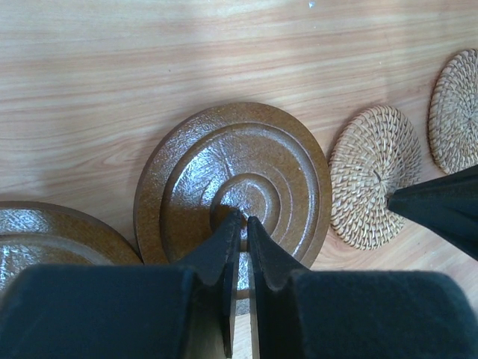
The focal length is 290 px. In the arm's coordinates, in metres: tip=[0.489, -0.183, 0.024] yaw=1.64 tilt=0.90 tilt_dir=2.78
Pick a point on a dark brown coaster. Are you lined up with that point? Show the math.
Dark brown coaster: at (248, 157)
Going straight down, the gripper lands at: (235, 215)
Error right in the image: about 0.000 m
Error up in the image: about 0.031 m
Image right, in the arm's axes = (cos(yaw), sin(yaw)) = (cos(1.64), sin(1.64)) = (-0.069, 0.998)
Image up, in the arm's axes = (-sin(yaw), cos(yaw)) = (-0.998, -0.069)
Move = error right * image right + error up * image up = 0.000 * (-0.069, 0.998) + 0.031 * (-0.998, -0.069) = (-0.031, -0.002) m
Goal = tip + move = (0.489, -0.183) + (-0.031, -0.002) = (0.458, -0.185) m
Length of the move = sqrt((-0.031)^2 + (-0.002)^2) = 0.031 m
Lined up (within 0.02 m)? 0.031 >= 0.02, so no
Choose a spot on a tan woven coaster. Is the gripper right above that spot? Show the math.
Tan woven coaster: at (376, 161)
Going straight down, the gripper lands at: (235, 215)
Error right in the image: about 0.103 m
Error up in the image: about 0.031 m
Image right, in the arm's axes = (cos(yaw), sin(yaw)) = (cos(1.64), sin(1.64)) = (-0.069, 0.998)
Image up, in the arm's axes = (-sin(yaw), cos(yaw)) = (-0.998, -0.069)
Move = error right * image right + error up * image up = 0.103 * (-0.069, 0.998) + 0.031 * (-0.998, -0.069) = (-0.038, 0.101) m
Goal = tip + move = (0.489, -0.183) + (-0.038, 0.101) = (0.451, -0.082) m
Length of the move = sqrt((-0.038)^2 + 0.101^2) = 0.108 m
Lined up (within 0.02 m)? 0.108 >= 0.02, so no
